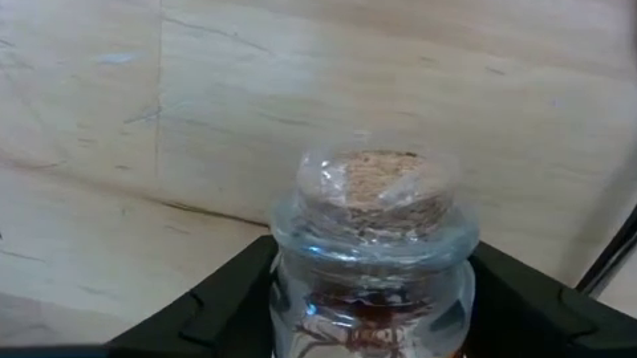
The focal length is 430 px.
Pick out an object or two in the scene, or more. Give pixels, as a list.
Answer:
- glass jar (370, 235)

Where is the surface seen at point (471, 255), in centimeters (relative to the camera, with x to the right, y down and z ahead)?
(3.2, 1.6, 8.8)

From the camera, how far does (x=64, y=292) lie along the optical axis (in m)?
0.129

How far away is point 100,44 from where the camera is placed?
9.9cm

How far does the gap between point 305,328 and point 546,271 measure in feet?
0.227

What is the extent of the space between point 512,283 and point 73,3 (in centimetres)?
10.7

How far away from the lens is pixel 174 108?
4.05 inches

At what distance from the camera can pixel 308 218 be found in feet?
0.265

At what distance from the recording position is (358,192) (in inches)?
3.08

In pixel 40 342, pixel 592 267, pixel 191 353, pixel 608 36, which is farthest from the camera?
pixel 40 342

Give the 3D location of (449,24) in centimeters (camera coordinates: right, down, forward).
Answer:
(2.7, -3.2, 8.9)

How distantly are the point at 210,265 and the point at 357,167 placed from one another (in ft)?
0.194

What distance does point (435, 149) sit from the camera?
0.100 m

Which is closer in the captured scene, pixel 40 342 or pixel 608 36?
pixel 608 36

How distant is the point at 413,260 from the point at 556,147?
4.9 cm

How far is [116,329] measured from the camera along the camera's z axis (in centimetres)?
13.3

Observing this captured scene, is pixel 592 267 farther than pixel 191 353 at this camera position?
Yes

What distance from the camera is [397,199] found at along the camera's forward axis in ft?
0.254
